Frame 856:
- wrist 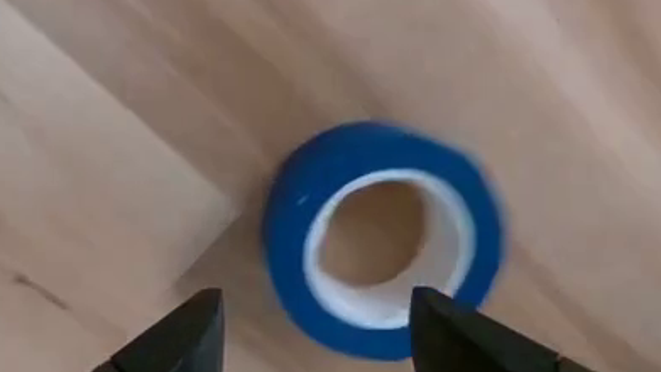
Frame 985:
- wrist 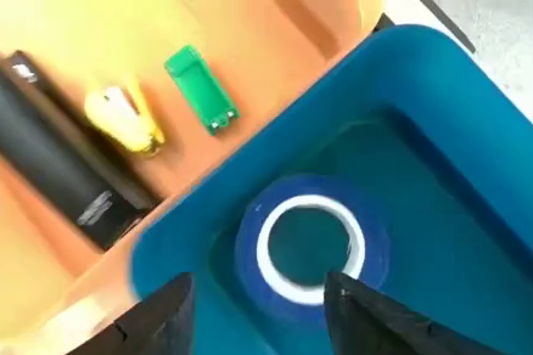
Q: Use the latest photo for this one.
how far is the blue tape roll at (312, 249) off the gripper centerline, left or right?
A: 0.029 m right.
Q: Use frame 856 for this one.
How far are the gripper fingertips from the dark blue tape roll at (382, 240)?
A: 0.062 m.
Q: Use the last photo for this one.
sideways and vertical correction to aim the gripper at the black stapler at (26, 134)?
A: 0.088 m left and 0.033 m up.
